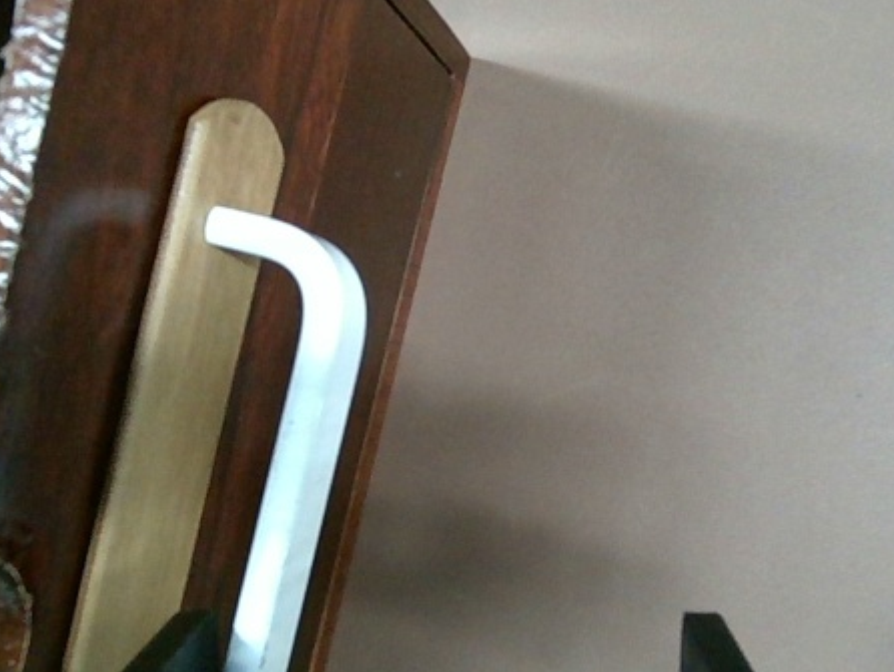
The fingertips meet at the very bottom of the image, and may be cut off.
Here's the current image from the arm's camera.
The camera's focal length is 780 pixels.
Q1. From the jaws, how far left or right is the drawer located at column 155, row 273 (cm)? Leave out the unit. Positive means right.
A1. -5.1

